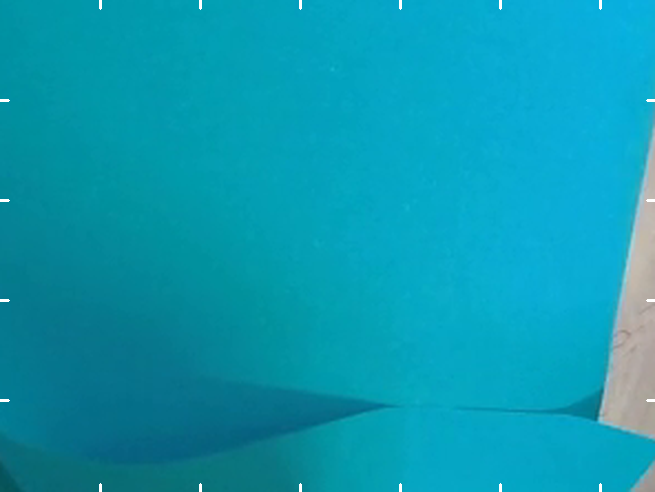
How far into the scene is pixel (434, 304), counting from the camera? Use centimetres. 9.7 centimeters
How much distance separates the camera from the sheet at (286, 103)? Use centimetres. 8.0 centimeters
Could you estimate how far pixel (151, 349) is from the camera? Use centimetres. 7.4 centimeters
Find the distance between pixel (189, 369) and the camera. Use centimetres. 7.7 centimeters
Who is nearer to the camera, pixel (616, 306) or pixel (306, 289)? pixel (306, 289)
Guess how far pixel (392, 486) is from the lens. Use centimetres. 9.7 centimeters
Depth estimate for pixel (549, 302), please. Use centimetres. 11.2 centimeters
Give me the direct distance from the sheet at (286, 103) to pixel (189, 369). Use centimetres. 2.5 centimeters
